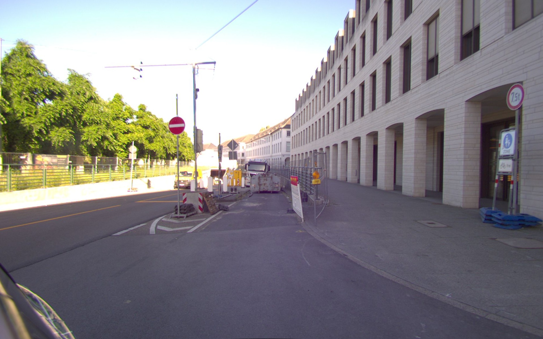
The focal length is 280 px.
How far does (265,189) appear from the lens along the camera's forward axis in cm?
2191

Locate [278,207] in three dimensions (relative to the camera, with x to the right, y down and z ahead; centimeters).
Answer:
(50, 172, 1293)

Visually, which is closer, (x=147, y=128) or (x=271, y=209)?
(x=271, y=209)

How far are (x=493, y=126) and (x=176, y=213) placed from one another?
14211 mm

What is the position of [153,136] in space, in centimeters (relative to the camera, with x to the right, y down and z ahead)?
(-1716, -477, 4268)

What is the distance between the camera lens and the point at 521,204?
11.3 meters

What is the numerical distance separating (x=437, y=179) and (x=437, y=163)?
2.89 ft

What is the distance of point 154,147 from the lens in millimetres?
44747

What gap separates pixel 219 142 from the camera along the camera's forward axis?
49.2 feet

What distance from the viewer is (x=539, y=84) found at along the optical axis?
687cm

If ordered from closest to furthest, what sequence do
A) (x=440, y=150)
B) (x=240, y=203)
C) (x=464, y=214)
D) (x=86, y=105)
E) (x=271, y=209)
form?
(x=464, y=214)
(x=271, y=209)
(x=240, y=203)
(x=440, y=150)
(x=86, y=105)

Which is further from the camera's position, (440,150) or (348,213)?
(440,150)

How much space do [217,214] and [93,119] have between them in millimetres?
23865

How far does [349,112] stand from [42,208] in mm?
22300

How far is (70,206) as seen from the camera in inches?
540

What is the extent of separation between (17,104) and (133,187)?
9.84 metres

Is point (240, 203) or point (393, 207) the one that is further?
point (240, 203)

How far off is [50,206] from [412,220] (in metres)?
15.6

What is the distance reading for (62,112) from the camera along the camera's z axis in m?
22.8

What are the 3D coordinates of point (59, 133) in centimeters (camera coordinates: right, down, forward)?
(-1694, -279, 2304)

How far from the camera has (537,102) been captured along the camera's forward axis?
6.95 meters

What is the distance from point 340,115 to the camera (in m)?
29.5

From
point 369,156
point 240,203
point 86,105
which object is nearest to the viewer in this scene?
point 240,203
